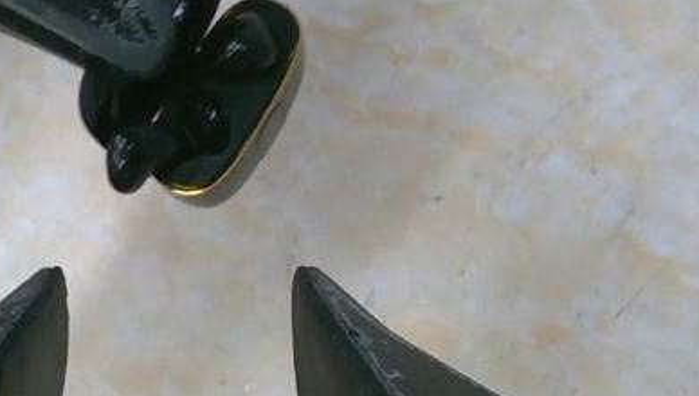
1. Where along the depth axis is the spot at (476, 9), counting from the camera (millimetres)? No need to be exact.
About 375 millimetres
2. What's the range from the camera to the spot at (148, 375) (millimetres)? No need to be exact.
About 355 millimetres
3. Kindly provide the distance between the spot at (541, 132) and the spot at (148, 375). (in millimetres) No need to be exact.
About 207 millimetres
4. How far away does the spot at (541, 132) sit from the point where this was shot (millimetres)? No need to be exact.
About 359 millimetres
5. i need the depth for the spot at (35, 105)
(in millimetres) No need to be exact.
About 396 millimetres
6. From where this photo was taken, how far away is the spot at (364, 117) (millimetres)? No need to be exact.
About 370 millimetres
